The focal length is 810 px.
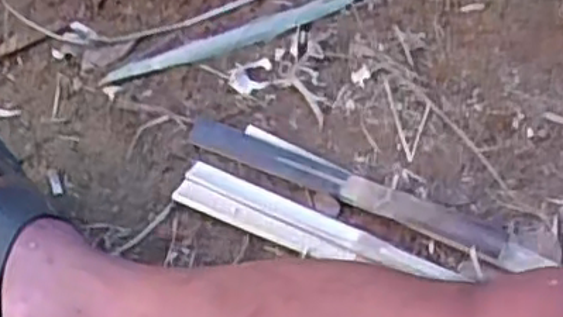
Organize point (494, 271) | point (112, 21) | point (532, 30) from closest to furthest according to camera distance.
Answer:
point (494, 271) < point (532, 30) < point (112, 21)

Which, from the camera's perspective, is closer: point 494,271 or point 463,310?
point 463,310

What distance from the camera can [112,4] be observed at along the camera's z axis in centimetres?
99.3

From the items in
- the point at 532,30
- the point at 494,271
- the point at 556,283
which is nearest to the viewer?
the point at 556,283

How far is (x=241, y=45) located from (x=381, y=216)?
271 millimetres

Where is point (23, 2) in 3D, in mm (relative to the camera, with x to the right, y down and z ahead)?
(-319, -193, 995)

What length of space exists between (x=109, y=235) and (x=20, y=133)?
0.591 feet

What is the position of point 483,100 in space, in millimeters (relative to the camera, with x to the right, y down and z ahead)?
(203, -58, 830)

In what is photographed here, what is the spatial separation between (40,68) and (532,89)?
532 millimetres

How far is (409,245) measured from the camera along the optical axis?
73.4cm

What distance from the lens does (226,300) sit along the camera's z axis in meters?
0.550

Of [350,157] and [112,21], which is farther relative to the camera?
[112,21]

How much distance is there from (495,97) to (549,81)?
0.187 feet

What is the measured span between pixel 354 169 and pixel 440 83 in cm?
14.3

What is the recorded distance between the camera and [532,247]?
72.0cm

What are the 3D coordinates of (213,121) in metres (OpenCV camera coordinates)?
(-0.069, -0.037, 0.823)

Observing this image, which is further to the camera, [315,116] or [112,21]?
[112,21]

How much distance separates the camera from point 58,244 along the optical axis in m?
0.638

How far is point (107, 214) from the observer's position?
0.772 meters

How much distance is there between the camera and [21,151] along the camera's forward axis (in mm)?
837

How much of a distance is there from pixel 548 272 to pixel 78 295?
34.5cm

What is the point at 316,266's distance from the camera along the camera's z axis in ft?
1.799

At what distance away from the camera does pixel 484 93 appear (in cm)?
83.6
